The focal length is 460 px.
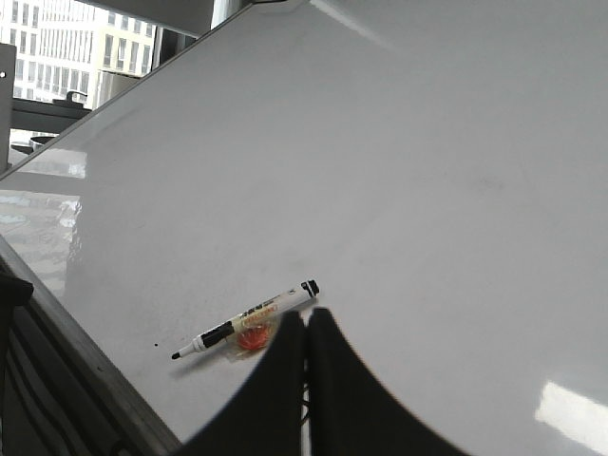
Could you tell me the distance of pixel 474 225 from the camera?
1.363 feet

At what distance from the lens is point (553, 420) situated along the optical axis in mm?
291

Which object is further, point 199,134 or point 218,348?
point 199,134

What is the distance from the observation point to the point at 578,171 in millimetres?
417

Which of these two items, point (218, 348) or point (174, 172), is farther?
point (174, 172)

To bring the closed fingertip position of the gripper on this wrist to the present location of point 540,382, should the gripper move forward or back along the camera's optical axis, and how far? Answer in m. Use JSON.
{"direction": "forward", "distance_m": 0.191}

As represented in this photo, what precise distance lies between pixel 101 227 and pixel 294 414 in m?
0.635

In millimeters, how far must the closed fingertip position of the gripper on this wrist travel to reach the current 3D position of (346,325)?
281

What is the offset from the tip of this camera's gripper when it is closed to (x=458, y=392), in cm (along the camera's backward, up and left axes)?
(-20.4, -8.8, -10.2)

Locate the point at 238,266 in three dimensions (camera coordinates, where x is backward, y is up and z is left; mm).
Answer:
(-486, -51, 72)

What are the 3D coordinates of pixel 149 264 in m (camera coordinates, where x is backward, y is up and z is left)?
(-0.542, -0.054, 0.184)

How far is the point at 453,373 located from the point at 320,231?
199 millimetres

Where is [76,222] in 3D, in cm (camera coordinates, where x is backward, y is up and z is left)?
(-67.4, -0.7, 33.3)

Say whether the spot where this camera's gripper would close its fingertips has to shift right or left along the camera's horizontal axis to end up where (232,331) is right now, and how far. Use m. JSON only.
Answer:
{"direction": "left", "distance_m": 0.068}

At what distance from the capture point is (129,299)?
0.509m

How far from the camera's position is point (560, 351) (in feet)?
1.040

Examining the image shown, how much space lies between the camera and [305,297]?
1.386 feet

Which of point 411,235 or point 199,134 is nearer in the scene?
point 411,235

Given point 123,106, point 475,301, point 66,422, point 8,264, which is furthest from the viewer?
point 123,106

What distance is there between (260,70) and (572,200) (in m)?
0.579

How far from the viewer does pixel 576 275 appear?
0.351 metres

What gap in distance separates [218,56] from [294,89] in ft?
1.049

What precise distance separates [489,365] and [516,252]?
0.336 feet

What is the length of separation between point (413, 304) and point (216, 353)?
0.180m

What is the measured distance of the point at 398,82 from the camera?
62.6cm

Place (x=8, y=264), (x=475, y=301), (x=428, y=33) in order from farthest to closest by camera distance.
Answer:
(x=428, y=33) > (x=8, y=264) > (x=475, y=301)

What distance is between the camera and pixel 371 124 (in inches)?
22.78
